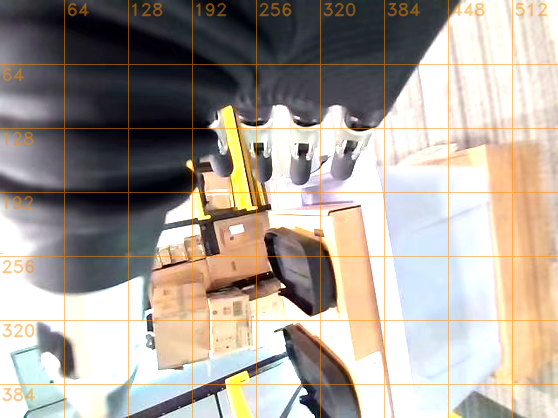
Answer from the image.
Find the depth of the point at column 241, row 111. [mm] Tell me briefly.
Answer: Looks like 110mm.
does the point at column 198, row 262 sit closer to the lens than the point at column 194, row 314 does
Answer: no
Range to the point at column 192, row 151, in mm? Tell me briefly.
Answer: 70mm, roughly.
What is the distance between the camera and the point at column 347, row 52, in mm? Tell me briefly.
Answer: Somewhere near 74mm.
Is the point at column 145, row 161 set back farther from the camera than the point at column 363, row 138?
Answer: no
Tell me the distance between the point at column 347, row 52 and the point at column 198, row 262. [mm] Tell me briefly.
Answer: Around 2173mm.
